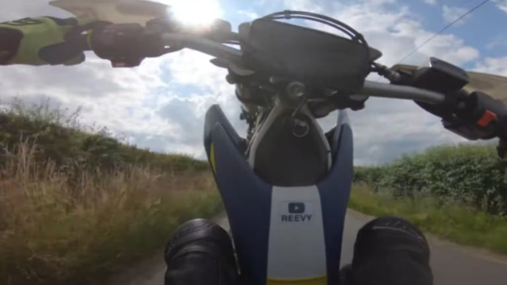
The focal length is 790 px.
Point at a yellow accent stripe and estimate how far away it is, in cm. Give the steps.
Location: (213, 158)
Opposite edges: (211, 143), (215, 172)
Size in the image = sqrt((215 - 211)**2 + (172 - 143)**2) = 29 px
Real size ~ 4.7 cm
Depth = focal length * real size / size in the image = 790 * 4.7 / 29 = 128.0 cm
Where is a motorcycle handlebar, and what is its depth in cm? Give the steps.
Location: (366, 88)
Opposite edges: (162, 37), (443, 100)
Size in the image = sqrt((443 - 162)**2 + (100 - 37)**2) = 288 px
Real size ~ 46.4 cm
Depth = focal length * real size / size in the image = 790 * 46.4 / 288 = 127.3 cm
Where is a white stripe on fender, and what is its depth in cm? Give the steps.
Location: (296, 234)
Opposite edges: (296, 187), (296, 278)
Size in the image = 278 - 187 = 91 px
Real size ~ 13.2 cm
Depth = focal length * real size / size in the image = 790 * 13.2 / 91 = 114.6 cm
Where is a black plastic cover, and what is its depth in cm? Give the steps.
Location: (306, 55)
Opposite edges: (242, 40), (368, 70)
Size in the image = sqrt((368 - 242)**2 + (70 - 40)**2) = 130 px
Real size ~ 19.0 cm
Depth = focal length * real size / size in the image = 790 * 19.0 / 130 = 115.5 cm
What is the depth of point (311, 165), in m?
1.197
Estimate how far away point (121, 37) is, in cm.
119.9
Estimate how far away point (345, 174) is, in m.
1.193
